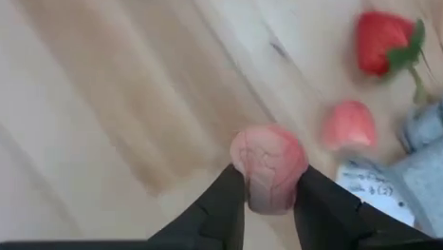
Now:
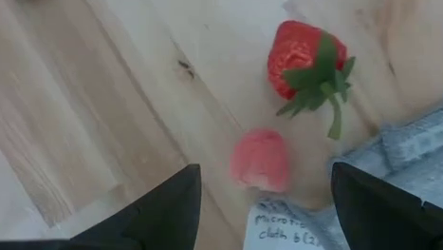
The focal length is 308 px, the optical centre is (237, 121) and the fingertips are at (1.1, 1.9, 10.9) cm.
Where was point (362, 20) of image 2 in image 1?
[421, 10]
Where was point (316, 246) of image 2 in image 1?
[388, 196]
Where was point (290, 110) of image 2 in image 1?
[370, 83]
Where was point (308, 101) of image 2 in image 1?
[392, 75]
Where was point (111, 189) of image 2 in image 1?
[210, 159]
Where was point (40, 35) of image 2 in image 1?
[142, 20]
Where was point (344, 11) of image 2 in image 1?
[407, 2]
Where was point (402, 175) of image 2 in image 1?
out of view
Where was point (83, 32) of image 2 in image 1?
[182, 17]
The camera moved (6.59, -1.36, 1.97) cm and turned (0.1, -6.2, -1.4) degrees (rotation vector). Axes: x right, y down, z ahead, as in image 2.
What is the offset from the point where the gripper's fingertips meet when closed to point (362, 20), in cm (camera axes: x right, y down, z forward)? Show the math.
Match in image 1: (421, 10)
Lens distortion: small
With the camera's turn undone = (421, 10) rotated by (-0.1, 6.2, 1.4) degrees = (472, 7)
Parallax in x = 472 - 362 = 110 px
Pixels from centre = 472 - 237 = 235 px
Depth = (focal length · move right - pixels from centre · move ahead) / parallax = (308 · 6.59 - 235 · 1.97) / 110 = (2029.72 - 462.95) / 110 = 1566.77 / 110 = 14.2 cm
Right of the camera = (x - centre x) · depth / focal length = (362 - 237) · 14.2 / 308 = 5.8 cm
Down from the camera = (y - centre y) · depth / focal length = (20 - 121) · 14.2 / 308 = -4.7 cm
Offset = (right, down, depth) - fingertips = (5.8, -4.7, 14.2) - (1.1, 1.9, 10.9) = (4.7, -6.6, 3.3) cm
Would the fingertips close on that exact spot? no
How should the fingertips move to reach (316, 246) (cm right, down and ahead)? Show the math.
Match in image 1: (388, 196)
Lens distortion: small
With the camera's turn undone = (388, 196) rotated by (-0.1, 6.2, 1.4) degrees = (430, 206)
Parallax in x = 430 - 316 = 114 px
Pixels from centre = 430 - 237 = 193 px
Depth = (focal length · move right - pixels from centre · move ahead) / parallax = (308 · 6.59 - 193 · 1.97) / 114 = (2029.72 - 380.21) / 114 = 1649.51 / 114 = 14.5 cm
Right of the camera = (x - centre x) · depth / focal length = (316 - 237) · 14.5 / 308 = 3.7 cm
Down from the camera = (y - centre y) · depth / focal length = (246 - 121) · 14.5 / 308 = 5.9 cm
Offset = (right, down, depth) - fingertips = (3.7, 5.9, 14.5) - (1.1, 1.9, 10.9) = (2.6, 4.0, 3.6) cm
Would the fingertips close on that exact spot? no
